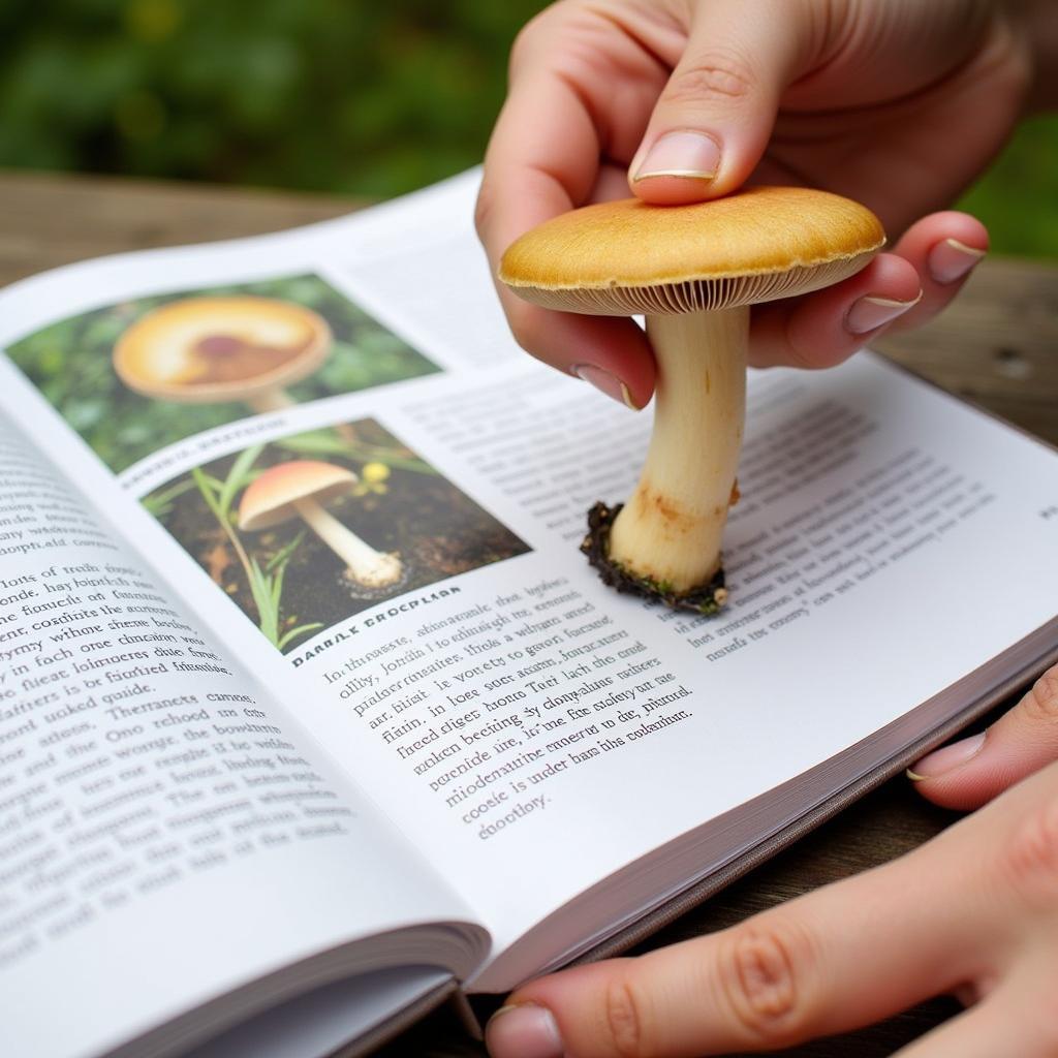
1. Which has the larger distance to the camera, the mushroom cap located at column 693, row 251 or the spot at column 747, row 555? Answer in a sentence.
Seen from the camera, of the mushroom cap located at column 693, row 251 and the spot at column 747, row 555 the further one is the spot at column 747, row 555.
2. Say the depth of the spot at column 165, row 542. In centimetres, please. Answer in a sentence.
The camera sees the spot at column 165, row 542 at a depth of 31.3 cm.
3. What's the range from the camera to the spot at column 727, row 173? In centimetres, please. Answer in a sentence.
The distance from the camera to the spot at column 727, row 173 comes out to 28.4 cm.
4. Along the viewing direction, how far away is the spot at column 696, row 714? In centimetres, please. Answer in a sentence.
In this image, the depth of the spot at column 696, row 714 is roughly 27.7 cm.
